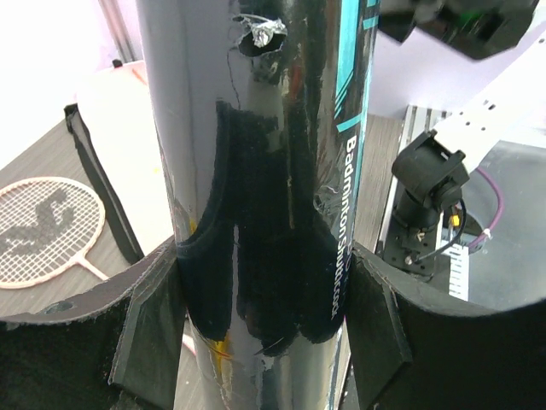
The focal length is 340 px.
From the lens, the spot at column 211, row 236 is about 95 mm away.
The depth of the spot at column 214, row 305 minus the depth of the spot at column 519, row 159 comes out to -508 mm.
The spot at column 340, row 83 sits 77 mm from the camera.
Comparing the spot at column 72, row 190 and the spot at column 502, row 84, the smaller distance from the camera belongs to the spot at column 502, row 84.
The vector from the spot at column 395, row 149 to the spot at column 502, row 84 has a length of 255 mm.
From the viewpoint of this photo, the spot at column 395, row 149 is 641 mm away.
